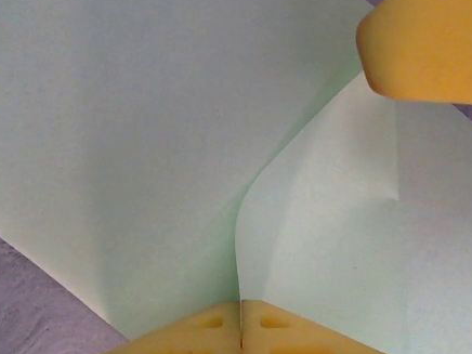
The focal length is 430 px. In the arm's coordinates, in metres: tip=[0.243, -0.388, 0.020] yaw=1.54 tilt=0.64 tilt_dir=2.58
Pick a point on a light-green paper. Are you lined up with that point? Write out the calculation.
Light-green paper: pixel (97, 68)
Spot straight below the gripper: (234, 323)
Error right in the picture ≈ -0.031 m
Error up in the picture ≈ 0.054 m
Picture right, in the arm's axes = (cos(yaw), sin(yaw)) = (cos(1.54), sin(1.54)) = (0.031, 1.000)
Picture up, in the arm's axes = (-sin(yaw), cos(yaw)) = (-1.000, 0.031)
Move = error right × picture right + error up × picture up = -0.031 × (0.031, 1.000) + 0.054 × (-1.000, 0.031) = (-0.055, -0.029) m
New position = tip + move = (0.243, -0.388) + (-0.055, -0.029) = (0.188, -0.417) m
Length of the move = √((-0.055)² + (-0.029)²) = 0.062 m
Lined up (within 0.02 m)? 0.062 ≥ 0.02, so no
